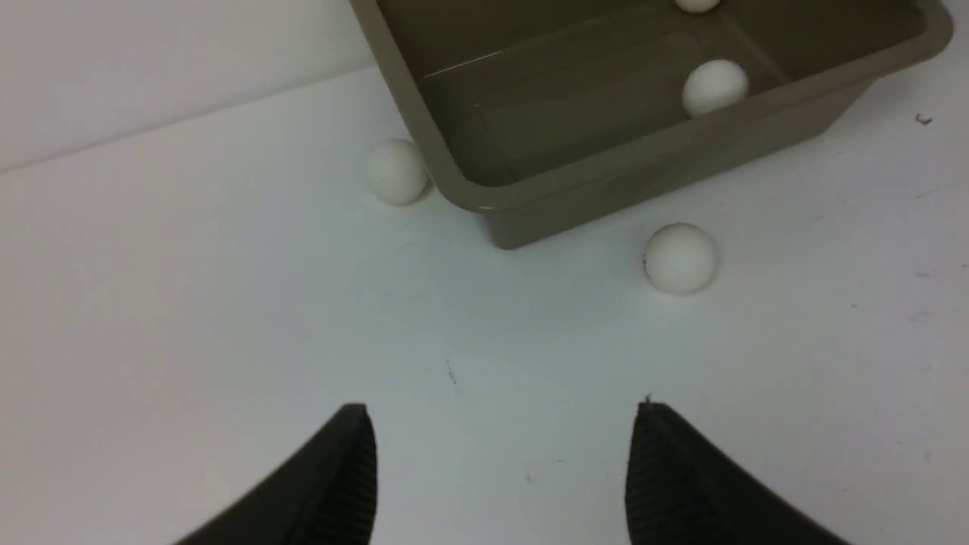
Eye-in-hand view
Reading the picture as a north-up map, is the white table tennis ball at x=681, y=262 further south than the plain ball at x=718, y=84?
yes
Is the white table tennis ball at x=681, y=262 lost if only the right half of the frame is kept?
no
If the camera pans left, does the white table tennis ball at x=681, y=262 leave the frame later or earlier than whatever is at the centre right now?
earlier
